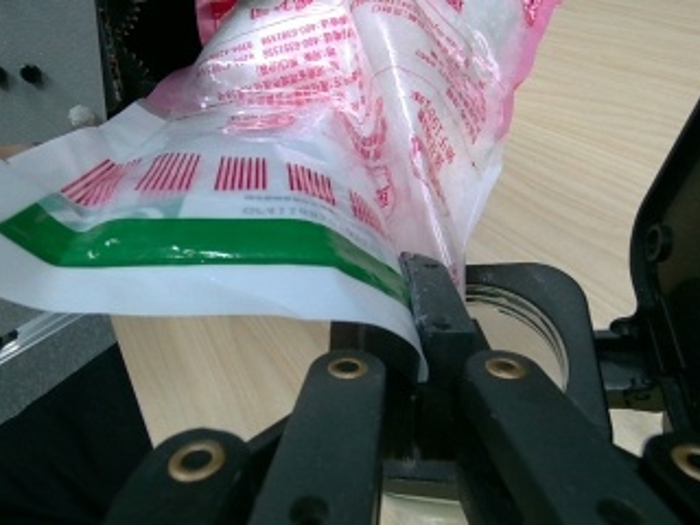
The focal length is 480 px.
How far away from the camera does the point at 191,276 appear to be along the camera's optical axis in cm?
8.7

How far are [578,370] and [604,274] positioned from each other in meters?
0.135

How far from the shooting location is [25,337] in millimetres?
1339

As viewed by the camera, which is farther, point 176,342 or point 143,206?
point 176,342

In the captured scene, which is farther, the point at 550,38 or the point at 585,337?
the point at 550,38

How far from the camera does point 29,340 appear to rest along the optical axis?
1330 millimetres

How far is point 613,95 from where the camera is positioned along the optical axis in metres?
0.342

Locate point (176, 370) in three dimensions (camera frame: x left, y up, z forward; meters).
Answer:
(0.100, -0.062, 0.275)

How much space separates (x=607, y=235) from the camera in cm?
25.9

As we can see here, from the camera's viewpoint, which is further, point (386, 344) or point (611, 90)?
point (611, 90)

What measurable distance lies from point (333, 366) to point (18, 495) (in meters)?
0.365

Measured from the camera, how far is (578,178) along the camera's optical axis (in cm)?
29.4

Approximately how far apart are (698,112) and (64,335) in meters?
1.503

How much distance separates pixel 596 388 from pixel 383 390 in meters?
0.085

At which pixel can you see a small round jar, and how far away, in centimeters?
(541,298), 14.8 centimeters

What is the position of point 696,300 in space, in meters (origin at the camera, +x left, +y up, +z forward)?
(-0.081, -0.009, 0.109)

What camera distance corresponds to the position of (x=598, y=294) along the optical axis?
23.6cm

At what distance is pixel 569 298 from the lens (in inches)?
5.70
